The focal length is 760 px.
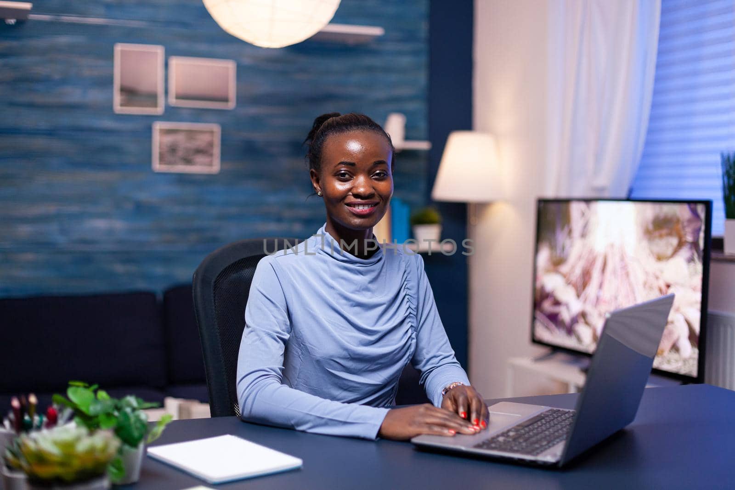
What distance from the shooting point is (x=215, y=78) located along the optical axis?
12.1 ft

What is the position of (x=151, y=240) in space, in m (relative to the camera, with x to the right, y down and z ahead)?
(-1.04, -0.02, 3.64)

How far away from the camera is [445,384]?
5.02 ft

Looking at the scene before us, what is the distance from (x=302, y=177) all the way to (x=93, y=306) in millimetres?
1190

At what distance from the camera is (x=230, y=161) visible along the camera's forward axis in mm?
3736

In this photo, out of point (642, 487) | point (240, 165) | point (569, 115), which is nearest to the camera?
point (642, 487)

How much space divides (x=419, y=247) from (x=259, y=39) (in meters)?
1.94

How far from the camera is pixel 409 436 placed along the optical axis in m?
1.18

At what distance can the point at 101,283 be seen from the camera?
3.57m

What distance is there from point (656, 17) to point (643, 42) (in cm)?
10

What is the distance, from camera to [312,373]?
154 centimetres

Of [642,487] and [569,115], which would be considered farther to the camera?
[569,115]

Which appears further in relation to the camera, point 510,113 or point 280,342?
point 510,113

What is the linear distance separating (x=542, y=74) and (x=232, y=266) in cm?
230

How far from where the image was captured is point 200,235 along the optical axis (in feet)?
12.2

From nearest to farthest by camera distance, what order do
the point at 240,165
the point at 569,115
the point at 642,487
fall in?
the point at 642,487, the point at 569,115, the point at 240,165

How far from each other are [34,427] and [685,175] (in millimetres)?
2544

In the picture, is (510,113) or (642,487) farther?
(510,113)

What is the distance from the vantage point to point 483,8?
4.03m

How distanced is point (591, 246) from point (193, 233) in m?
1.91

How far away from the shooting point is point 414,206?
4078mm

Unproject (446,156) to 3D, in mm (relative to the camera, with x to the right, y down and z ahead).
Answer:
(396, -443, 3793)

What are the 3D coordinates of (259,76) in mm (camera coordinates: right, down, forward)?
(-537, -838, 3764)
